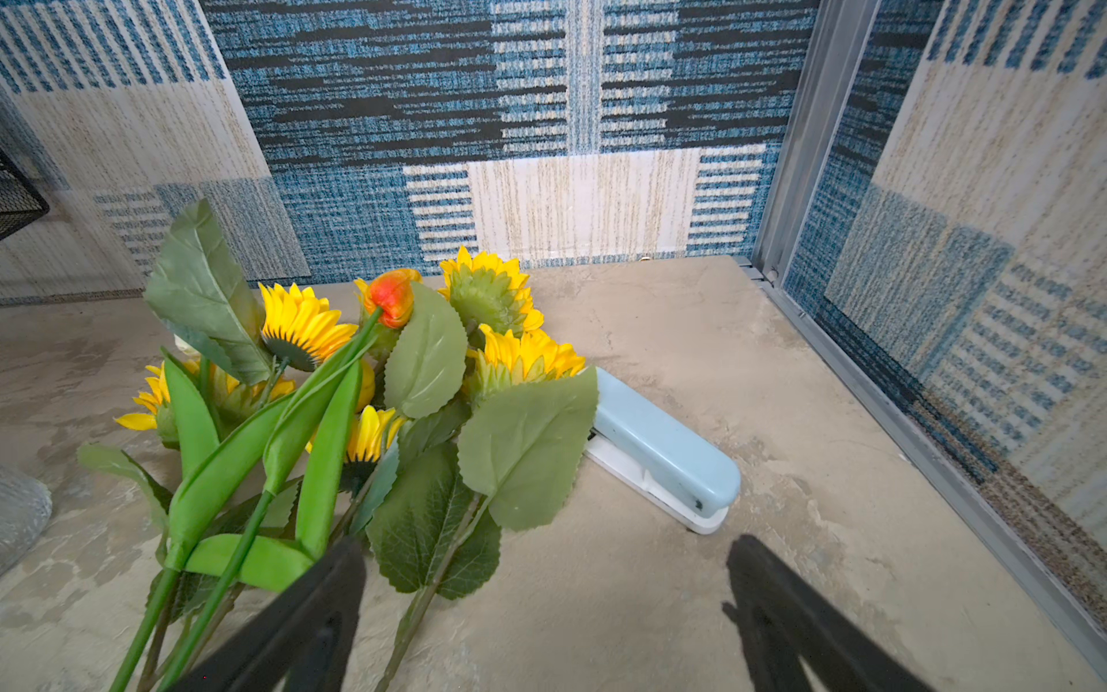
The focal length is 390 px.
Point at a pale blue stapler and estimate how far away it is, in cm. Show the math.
Location: (666, 455)
Opposite edges: (631, 486), (677, 420)
Size in the image = √((677 − 631)² + (486 − 420)²) = 80 px
Physical size ≈ 4.7 cm
Depth = focal length × physical size ÷ size in the image = 390 × 4.7 ÷ 80 = 22.9 cm
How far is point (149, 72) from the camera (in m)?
0.367
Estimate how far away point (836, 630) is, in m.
0.066
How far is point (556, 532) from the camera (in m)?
0.222
